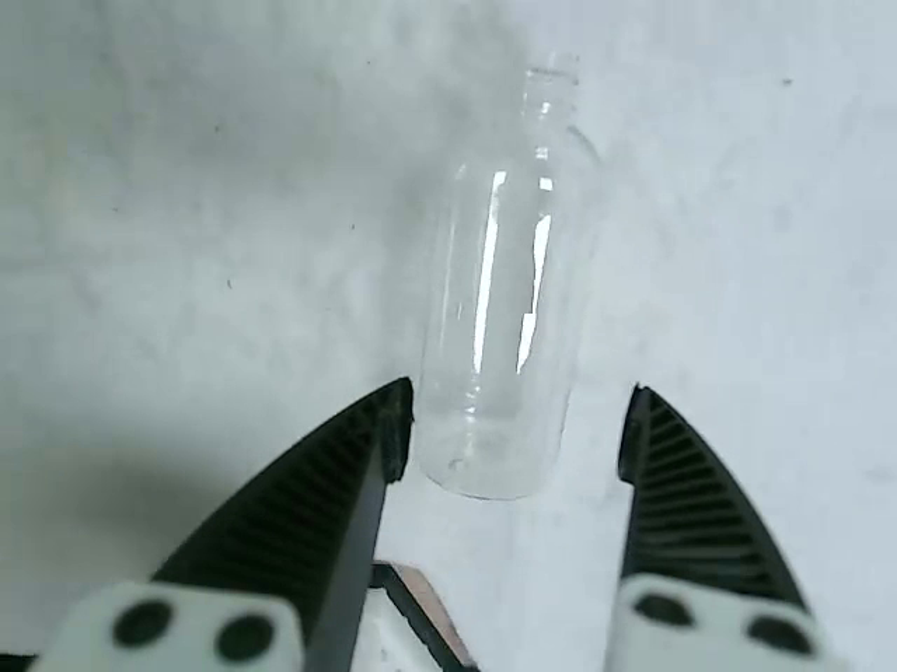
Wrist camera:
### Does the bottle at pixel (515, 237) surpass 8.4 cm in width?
No

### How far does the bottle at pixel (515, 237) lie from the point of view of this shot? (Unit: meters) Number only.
0.181

